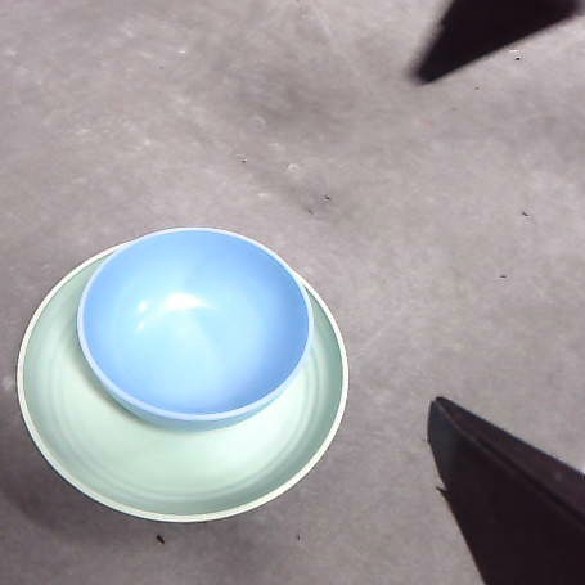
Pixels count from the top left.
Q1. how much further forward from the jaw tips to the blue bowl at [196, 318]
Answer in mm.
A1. About 259mm, forward only.

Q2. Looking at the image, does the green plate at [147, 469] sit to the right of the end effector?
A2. No

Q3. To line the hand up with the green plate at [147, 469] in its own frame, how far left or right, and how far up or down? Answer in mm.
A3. You'd move 39mm left and 142mm down.

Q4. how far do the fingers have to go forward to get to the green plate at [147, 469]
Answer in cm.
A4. The green plate at [147, 469] is 16cm ahead.

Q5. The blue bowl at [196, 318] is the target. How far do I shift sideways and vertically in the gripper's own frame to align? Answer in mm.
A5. It's 14mm left and 95mm down in the gripper's frame.

